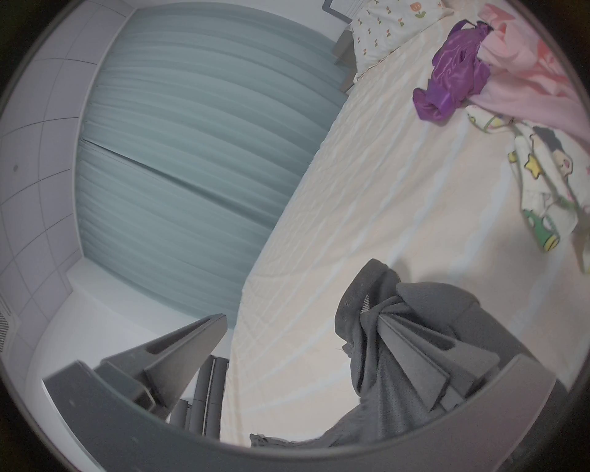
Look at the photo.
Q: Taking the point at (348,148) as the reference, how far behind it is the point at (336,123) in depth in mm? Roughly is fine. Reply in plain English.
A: Depth difference is 256 mm.
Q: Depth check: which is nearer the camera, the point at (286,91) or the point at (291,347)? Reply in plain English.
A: The closer one is the point at (291,347).
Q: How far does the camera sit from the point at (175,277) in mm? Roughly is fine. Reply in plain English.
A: I'd say 1513 mm.
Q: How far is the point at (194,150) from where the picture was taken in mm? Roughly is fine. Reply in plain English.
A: Estimated at 1005 mm.
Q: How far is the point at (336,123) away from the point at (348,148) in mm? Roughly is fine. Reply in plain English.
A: About 406 mm.
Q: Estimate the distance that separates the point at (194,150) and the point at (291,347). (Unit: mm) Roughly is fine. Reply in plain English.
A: The distance is about 1371 mm.
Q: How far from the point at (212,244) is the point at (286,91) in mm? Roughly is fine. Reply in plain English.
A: I get 1408 mm.
